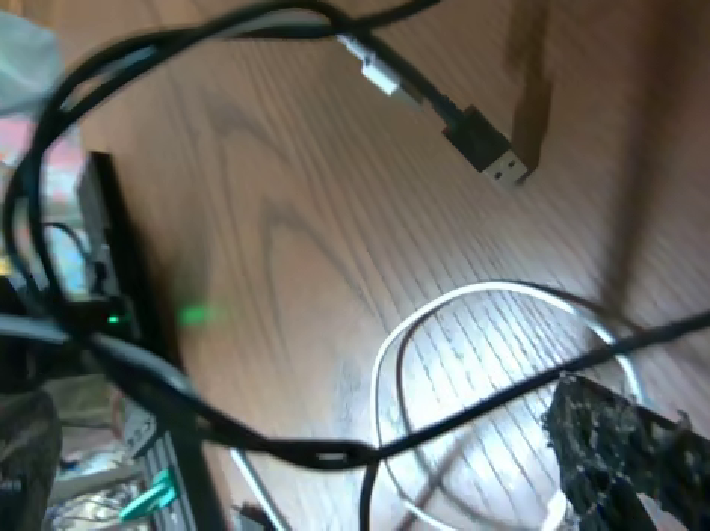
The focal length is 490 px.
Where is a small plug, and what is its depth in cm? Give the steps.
Position in the image: (478, 139)
Opposite edges: (470, 163), (500, 133)
Apparent size = √((500 - 470)² + (163 - 133)²) = 42 px
Real size ≈ 1.4 cm
Depth = focal length · real size / apparent size = 490 · 1.4 / 42 = 16.3 cm
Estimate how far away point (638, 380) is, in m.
0.157
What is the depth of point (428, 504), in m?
0.216
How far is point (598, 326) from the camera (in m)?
0.166
